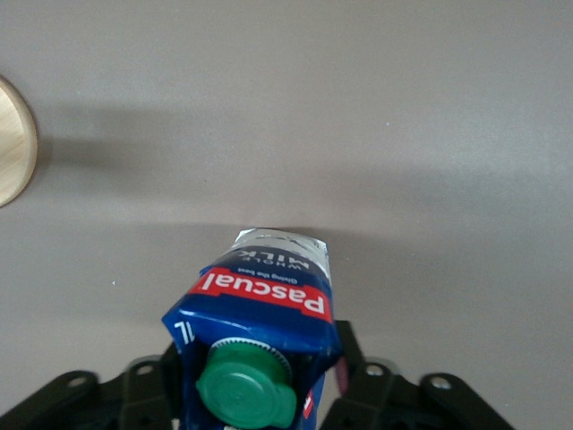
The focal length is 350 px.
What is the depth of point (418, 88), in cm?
28.5
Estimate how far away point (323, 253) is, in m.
0.259
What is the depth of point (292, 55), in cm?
27.9
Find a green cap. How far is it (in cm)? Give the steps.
Position in the image: (243, 389)
Edge pixels: (205, 368), (295, 408)
Size in the image = sqrt((295 - 205)**2 + (408 - 368)**2) = 98 px
Real size ~ 3.4 cm
Depth = focal length * real size / size in the image = 350 * 3.4 / 98 = 12.1 cm
